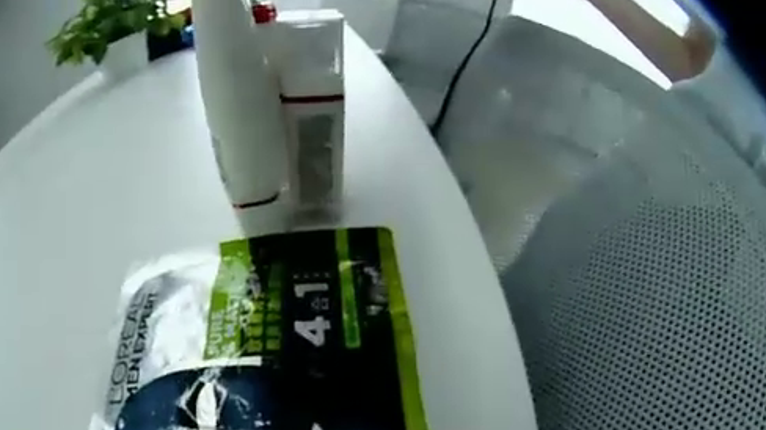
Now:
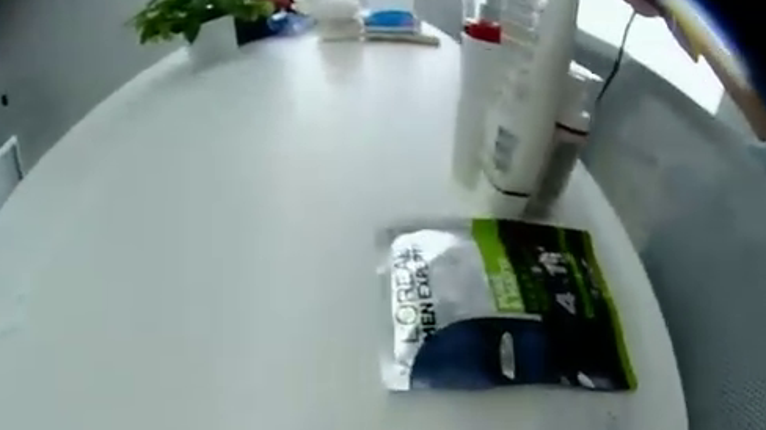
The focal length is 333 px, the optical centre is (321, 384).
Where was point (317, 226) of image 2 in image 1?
[85, 282]
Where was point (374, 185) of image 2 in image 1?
[146, 223]
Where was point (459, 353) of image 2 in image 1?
[156, 414]
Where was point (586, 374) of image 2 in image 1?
[326, 429]
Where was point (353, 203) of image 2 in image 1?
[120, 249]
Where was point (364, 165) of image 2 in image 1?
[150, 200]
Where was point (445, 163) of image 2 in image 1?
hidden
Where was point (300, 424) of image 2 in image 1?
out of view
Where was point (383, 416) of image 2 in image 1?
out of view
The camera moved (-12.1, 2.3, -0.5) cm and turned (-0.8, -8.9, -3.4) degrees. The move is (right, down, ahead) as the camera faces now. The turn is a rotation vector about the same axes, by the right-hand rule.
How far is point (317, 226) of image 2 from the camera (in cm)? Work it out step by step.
Same point in image 1: (85, 282)
Lens distortion: too large to triangulate
Depth ≈ 19.7 cm
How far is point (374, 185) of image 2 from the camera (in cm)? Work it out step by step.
Same point in image 1: (146, 223)
Lens distortion: too large to triangulate
Depth ≈ 20.5 cm
